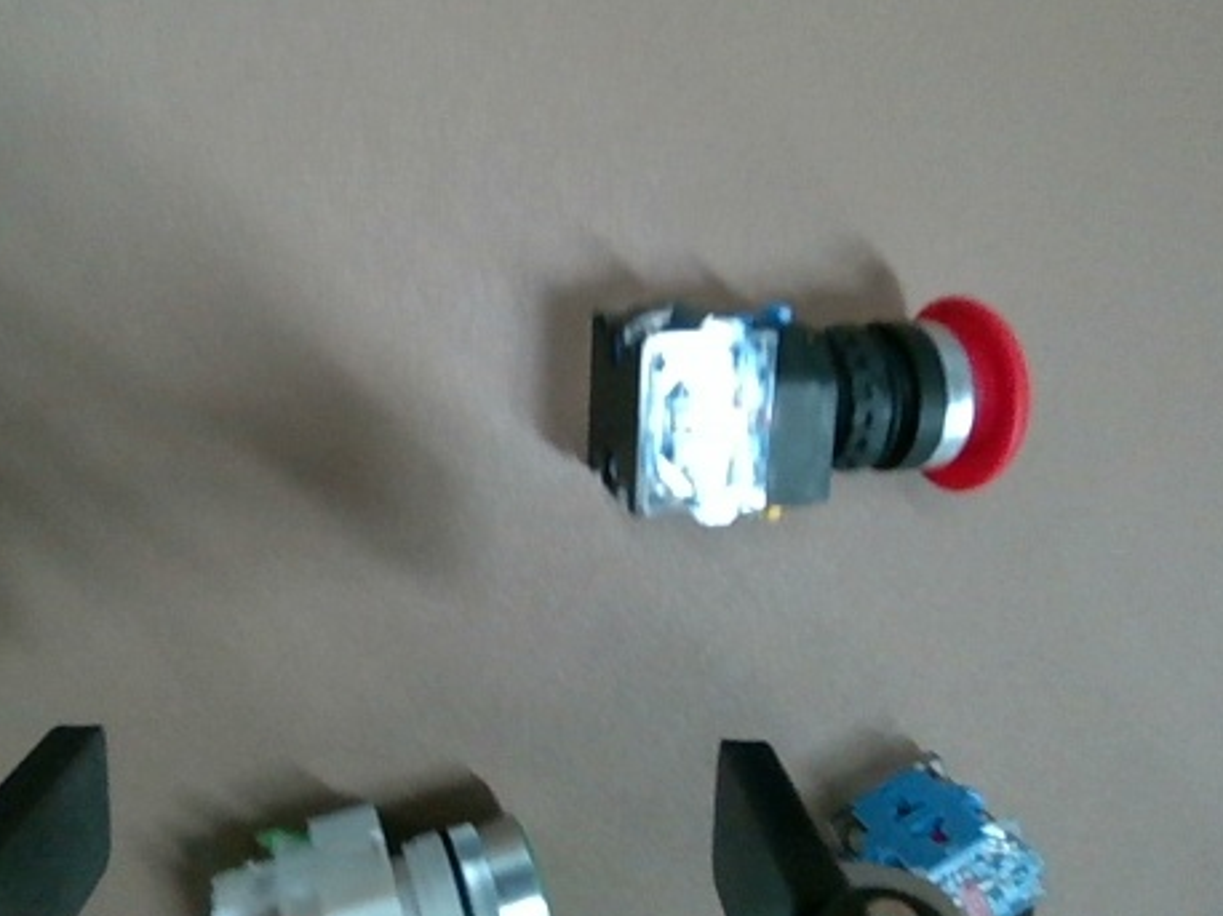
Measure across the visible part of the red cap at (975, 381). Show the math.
Actual size ≈ 3.6 cm
Edge pixels: (972, 299), (981, 485)
Size in pixels = √((981 - 972)² + (485 - 299)²) = 186 px
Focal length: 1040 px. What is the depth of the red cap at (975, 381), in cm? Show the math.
Depth = focal length × actual size / size in pixels = 1040 × 3.6 / 186 = 20.1 cm
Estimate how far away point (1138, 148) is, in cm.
22.5
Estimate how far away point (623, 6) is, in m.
0.19
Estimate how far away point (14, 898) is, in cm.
12.1
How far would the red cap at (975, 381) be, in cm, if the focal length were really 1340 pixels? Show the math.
Depth = focal length × actual size / size in pixels = 1340 × 3.6 / 186 = 25.9 cm
